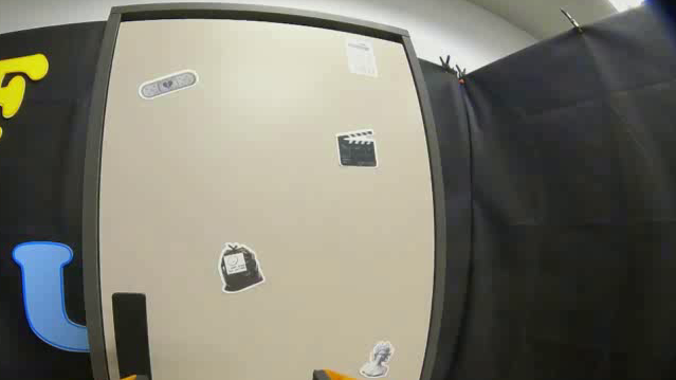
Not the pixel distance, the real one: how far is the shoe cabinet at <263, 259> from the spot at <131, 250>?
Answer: 110mm
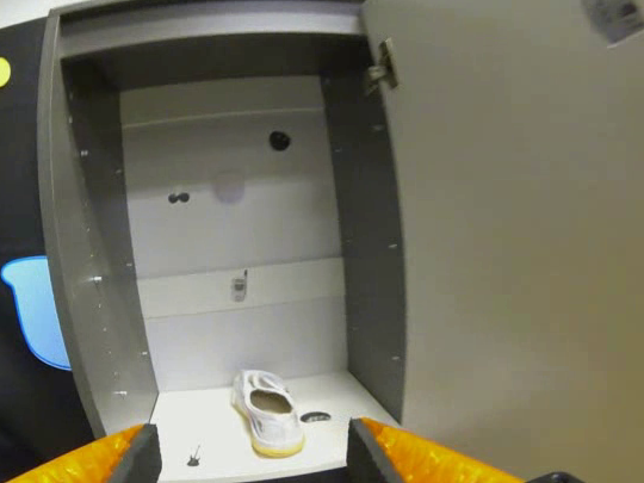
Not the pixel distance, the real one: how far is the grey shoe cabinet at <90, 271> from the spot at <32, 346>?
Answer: 438mm
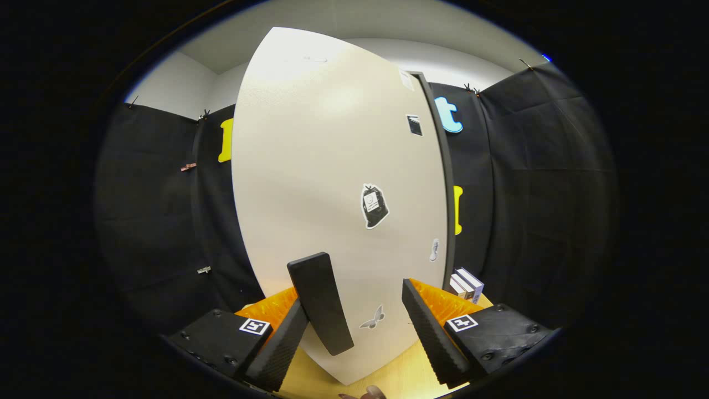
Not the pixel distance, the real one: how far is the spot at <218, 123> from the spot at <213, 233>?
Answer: 717mm
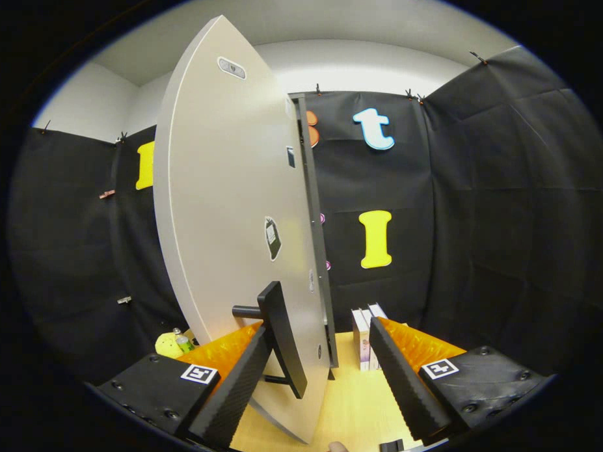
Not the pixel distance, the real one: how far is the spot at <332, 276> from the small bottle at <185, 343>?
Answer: 698mm
